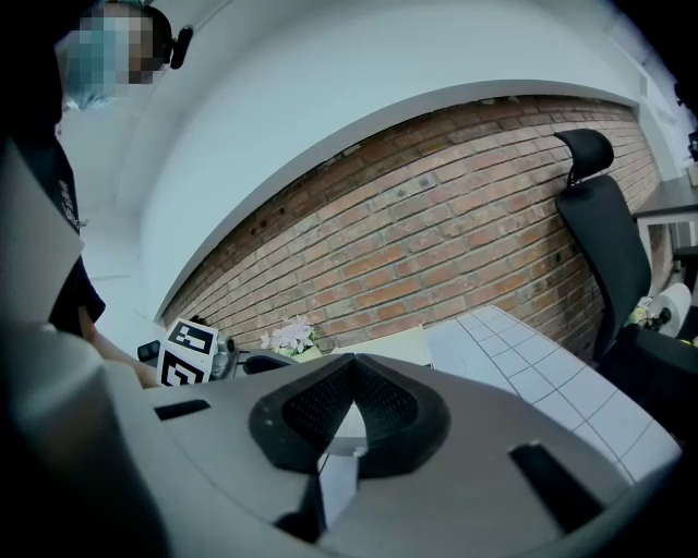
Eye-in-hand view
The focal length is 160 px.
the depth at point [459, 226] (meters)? 0.462m from the camera.
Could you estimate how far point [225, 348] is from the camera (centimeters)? It's about 17.9cm away.
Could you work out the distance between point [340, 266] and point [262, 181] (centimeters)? Just about 42.5cm.
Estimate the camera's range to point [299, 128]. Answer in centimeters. The camera is 43.7cm from point [299, 128].
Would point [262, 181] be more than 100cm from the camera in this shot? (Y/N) N
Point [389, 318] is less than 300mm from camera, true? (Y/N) N
